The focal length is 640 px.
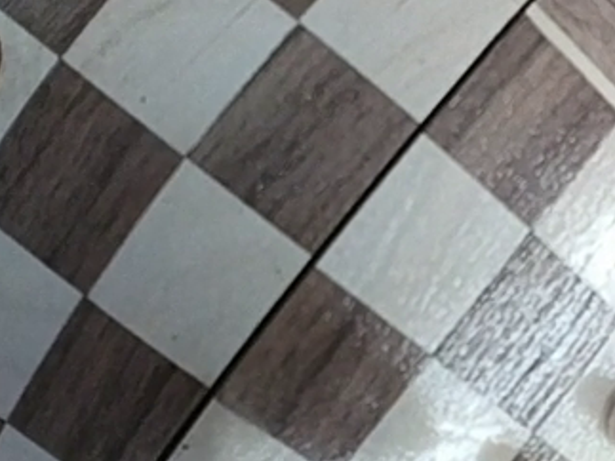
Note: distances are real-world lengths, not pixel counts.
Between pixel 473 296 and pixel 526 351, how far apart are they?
17mm

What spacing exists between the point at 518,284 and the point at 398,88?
4.4 cm

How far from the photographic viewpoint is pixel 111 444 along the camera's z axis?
0.114 metres

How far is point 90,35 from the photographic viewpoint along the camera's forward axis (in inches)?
4.24

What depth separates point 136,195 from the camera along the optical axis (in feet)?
0.364

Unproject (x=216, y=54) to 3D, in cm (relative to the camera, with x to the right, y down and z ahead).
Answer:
(-1.6, -3.1, 11.0)

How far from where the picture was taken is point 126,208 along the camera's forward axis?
0.364 ft

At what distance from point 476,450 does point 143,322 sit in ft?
0.229

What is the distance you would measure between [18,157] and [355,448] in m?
0.083

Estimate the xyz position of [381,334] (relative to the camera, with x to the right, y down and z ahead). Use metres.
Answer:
(0.014, 0.019, 0.116)

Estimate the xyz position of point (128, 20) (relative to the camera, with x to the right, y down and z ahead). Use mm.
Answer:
(-32, -37, 108)

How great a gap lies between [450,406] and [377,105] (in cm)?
5.9

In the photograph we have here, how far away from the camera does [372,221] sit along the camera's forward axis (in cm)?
11.4

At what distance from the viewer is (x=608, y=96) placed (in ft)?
0.379

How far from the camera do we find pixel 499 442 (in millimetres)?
121

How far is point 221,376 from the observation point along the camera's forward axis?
115 millimetres

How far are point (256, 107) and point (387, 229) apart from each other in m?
0.032

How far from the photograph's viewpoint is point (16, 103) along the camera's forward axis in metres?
0.108
